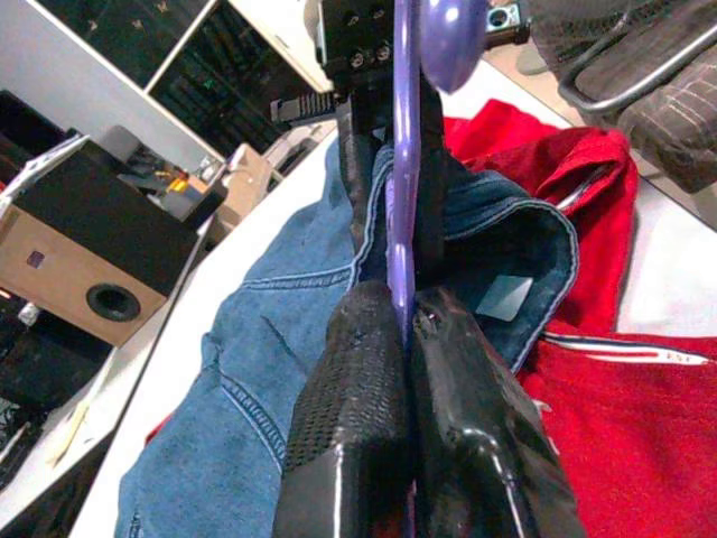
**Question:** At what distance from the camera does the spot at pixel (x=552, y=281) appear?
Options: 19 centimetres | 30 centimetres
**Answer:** 19 centimetres

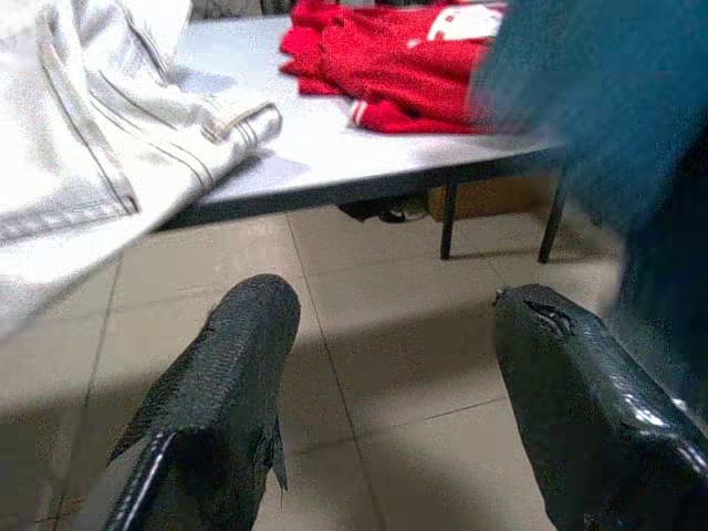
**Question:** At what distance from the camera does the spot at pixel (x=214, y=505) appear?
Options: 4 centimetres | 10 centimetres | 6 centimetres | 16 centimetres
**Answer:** 6 centimetres

